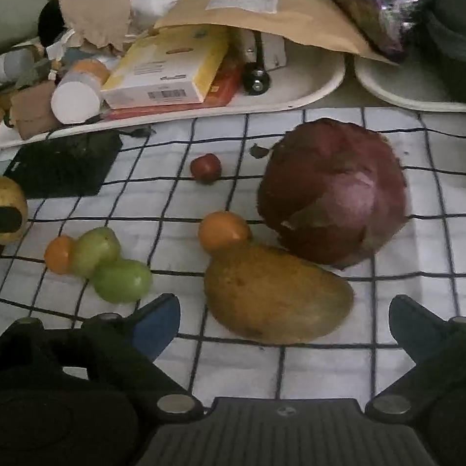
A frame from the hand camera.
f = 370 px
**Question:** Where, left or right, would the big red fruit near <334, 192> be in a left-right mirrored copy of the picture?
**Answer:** left

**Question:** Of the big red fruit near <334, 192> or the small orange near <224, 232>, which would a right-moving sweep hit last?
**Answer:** the big red fruit

